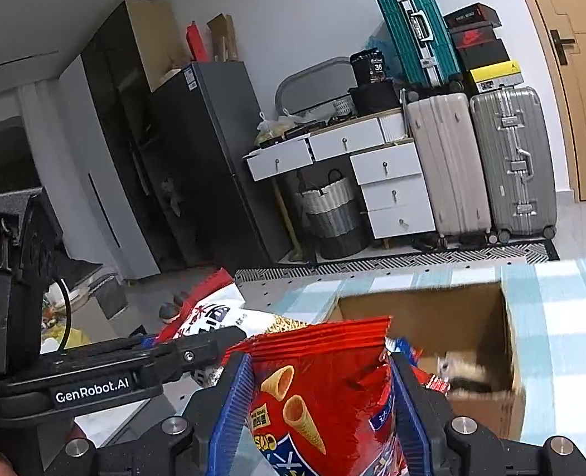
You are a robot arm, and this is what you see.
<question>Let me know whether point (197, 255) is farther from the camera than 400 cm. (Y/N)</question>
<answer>N</answer>
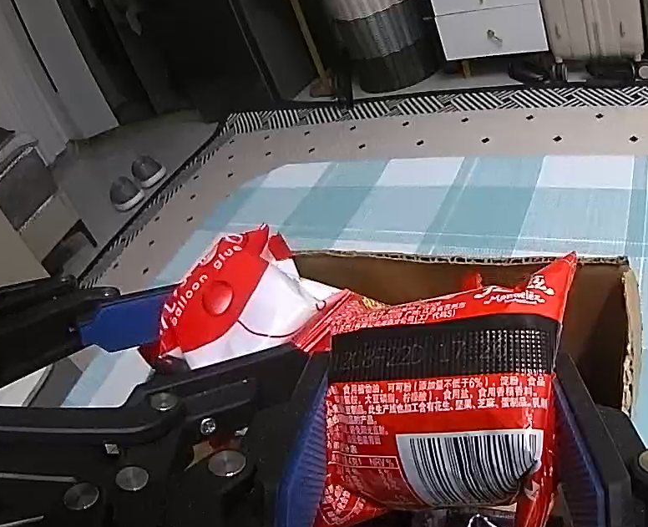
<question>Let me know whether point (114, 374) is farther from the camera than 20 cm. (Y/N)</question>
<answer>Y</answer>
